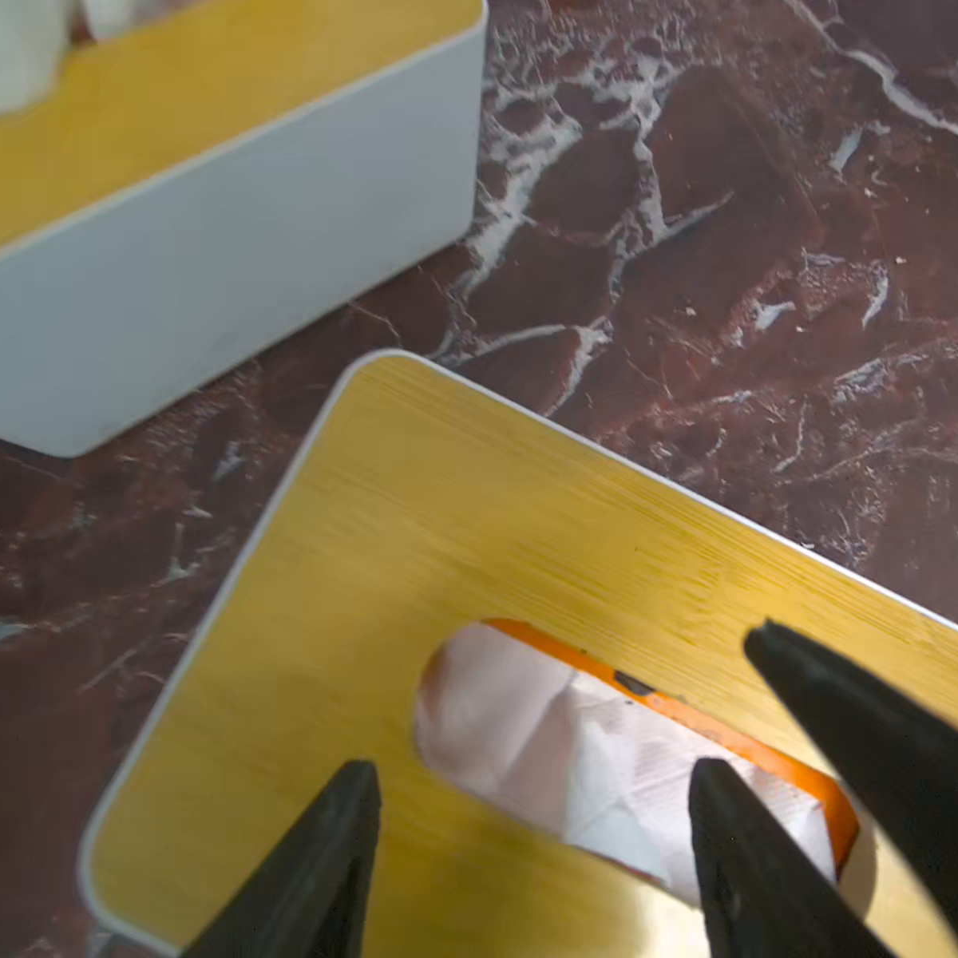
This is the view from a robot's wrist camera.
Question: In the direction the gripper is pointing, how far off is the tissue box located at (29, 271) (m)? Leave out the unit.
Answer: 0.087

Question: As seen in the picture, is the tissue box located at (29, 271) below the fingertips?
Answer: no

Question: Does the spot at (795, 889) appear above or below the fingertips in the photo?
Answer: below

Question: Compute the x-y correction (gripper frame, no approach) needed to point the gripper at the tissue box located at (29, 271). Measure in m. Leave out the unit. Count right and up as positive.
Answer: -0.132, 0.070

